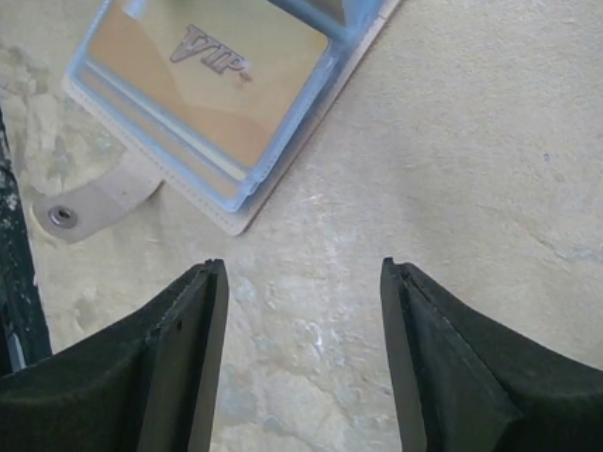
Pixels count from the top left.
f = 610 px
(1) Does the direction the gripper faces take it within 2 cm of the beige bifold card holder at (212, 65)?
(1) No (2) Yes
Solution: 1
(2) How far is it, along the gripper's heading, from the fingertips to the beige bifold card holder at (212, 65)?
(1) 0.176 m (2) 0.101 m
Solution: 2
